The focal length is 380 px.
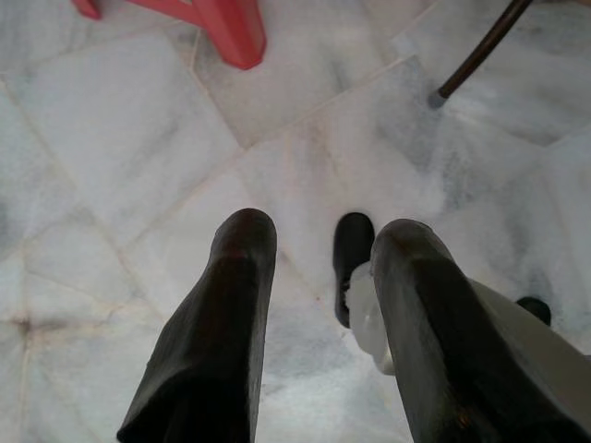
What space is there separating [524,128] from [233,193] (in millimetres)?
516

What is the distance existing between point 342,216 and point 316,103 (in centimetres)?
20.0

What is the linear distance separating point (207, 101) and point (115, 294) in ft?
1.27

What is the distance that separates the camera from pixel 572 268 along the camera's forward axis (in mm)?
643

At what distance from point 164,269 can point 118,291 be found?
0.315 feet

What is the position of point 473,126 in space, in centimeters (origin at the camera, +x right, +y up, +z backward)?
(30.3, 16.2, -63.9)

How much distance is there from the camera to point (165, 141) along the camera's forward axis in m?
0.66

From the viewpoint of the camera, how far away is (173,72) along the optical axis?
0.66m

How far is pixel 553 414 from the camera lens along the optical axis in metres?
0.07

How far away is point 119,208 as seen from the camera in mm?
675

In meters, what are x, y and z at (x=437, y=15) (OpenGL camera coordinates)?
(0.240, 0.352, -0.635)

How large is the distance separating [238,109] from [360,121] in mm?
213

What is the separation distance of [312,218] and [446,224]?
23.3 centimetres

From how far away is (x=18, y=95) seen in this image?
67.7 cm

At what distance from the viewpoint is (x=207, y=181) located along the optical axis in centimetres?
66.3

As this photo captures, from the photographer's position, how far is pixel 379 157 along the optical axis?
2.126 ft

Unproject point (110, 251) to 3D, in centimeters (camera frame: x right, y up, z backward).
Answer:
(-33.9, -5.5, -68.0)

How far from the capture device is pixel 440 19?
0.64 m
